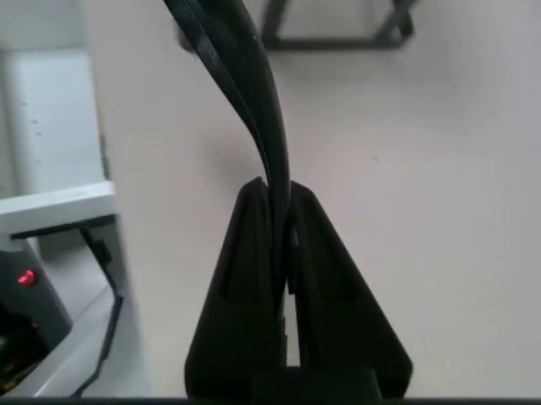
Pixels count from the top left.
Is the camera more than 10 cm away from the spot at (467, 321)? Return a boolean. True
Please tell me whether the spot at (1, 80) or the spot at (505, 363) is farther from the camera. The spot at (1, 80)
So how far is the spot at (390, 278) from the spot at (534, 44)? Approx. 23.6 cm
